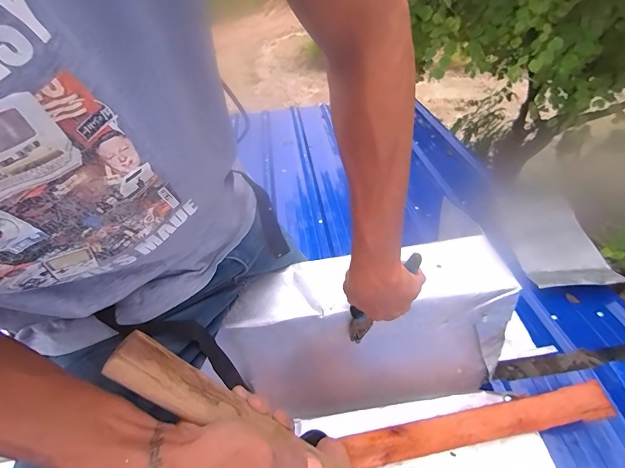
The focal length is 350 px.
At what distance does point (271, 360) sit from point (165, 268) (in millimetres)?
263

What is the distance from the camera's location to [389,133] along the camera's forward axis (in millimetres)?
280

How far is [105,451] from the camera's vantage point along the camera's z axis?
0.235 metres

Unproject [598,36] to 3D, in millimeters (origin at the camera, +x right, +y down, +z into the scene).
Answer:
(1315, -911, 1593)

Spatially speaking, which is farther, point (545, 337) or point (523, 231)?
point (523, 231)

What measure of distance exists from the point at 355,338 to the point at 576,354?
1.000 m

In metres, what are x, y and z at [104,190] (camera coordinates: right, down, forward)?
(-0.117, -0.025, 0.195)

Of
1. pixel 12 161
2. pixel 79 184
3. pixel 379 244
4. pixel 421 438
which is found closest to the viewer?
pixel 12 161

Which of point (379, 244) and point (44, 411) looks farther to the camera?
point (379, 244)

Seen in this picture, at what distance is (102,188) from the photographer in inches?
7.61

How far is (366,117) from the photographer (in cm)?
27.1

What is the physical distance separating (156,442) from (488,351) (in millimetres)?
575

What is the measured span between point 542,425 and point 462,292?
314 millimetres

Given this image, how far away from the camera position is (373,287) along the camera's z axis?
0.367m

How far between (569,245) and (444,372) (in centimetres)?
122.1

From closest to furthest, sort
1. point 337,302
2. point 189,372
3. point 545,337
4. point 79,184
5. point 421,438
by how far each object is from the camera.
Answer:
point 79,184
point 189,372
point 337,302
point 421,438
point 545,337

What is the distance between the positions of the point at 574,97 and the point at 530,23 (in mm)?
625

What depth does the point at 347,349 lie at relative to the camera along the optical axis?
1.855ft

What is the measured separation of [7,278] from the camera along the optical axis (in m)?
0.199

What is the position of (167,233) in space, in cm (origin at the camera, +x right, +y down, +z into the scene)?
(-11.6, -0.1, 27.6)

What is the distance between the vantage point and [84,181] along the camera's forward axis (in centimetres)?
18.3

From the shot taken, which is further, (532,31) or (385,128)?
(532,31)

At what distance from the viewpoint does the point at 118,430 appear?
248 mm
